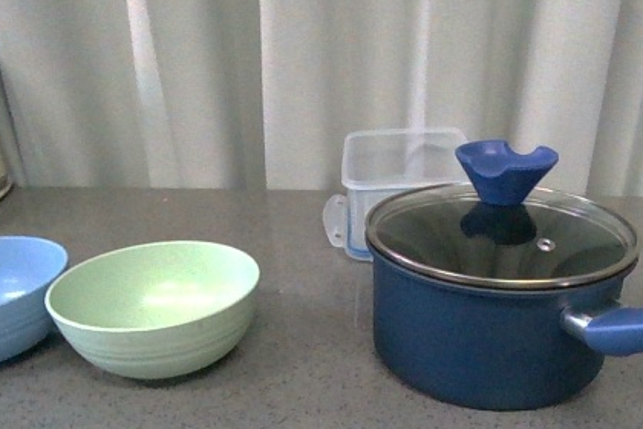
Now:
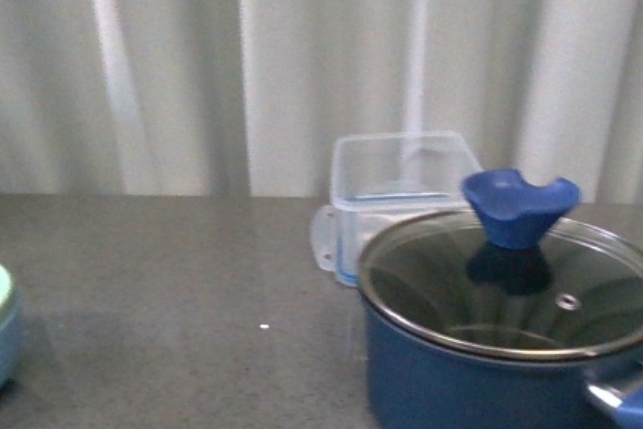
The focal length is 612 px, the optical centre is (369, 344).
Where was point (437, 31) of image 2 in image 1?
[438, 36]
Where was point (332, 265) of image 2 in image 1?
[343, 242]
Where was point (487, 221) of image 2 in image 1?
[477, 179]
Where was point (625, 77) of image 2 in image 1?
[612, 78]
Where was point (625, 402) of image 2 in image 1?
[592, 322]
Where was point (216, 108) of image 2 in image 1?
[235, 107]
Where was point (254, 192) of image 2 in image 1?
[270, 185]
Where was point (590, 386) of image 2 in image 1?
[565, 315]
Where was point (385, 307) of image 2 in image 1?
[387, 249]
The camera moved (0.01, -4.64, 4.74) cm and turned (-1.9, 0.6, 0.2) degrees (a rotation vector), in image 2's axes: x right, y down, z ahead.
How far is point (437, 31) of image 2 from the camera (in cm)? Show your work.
In image 1: (438, 36)
Lens distortion: small
Without the rotation = (438, 36) rotated by (1.9, -0.6, -0.2) degrees = (432, 10)
Parallax in y = 10 - 31 = -21 px
Pixels from centre = 10 - 344 = -334 px
Depth = (focal length * move down - pixels from centre * move ahead) / parallax = (612 * (-4.64) - (-334) * 4.74) / (-21) = (-2839.68 - (-1583.16)) / (-21) = -1256.52 / (-21) = 59.8 cm
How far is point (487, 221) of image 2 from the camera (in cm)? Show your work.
In image 1: (477, 179)
Lens distortion: small
Without the rotation = (477, 179) rotated by (1.9, -0.6, -0.2) degrees = (471, 157)
Parallax in y = 157 - 221 = -64 px
Pixels from centre = 157 - 344 = -187 px
Depth = (focal length * move down - pixels from centre * move ahead) / parallax = (612 * (-4.64) - (-187) * 4.74) / (-64) = (-2839.68 - (-886.38)) / (-64) = -1953.3 / (-64) = 30.5 cm
